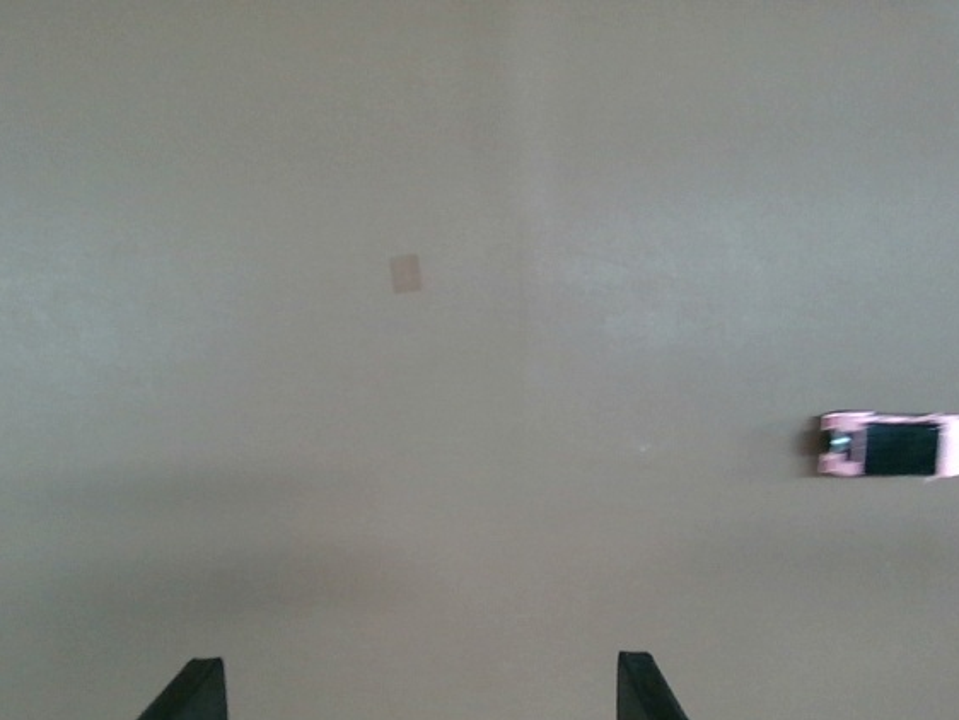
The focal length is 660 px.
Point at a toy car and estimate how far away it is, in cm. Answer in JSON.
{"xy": [862, 442], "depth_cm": 55.8}
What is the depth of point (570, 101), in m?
0.53
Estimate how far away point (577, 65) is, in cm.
53.0
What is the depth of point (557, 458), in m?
0.56
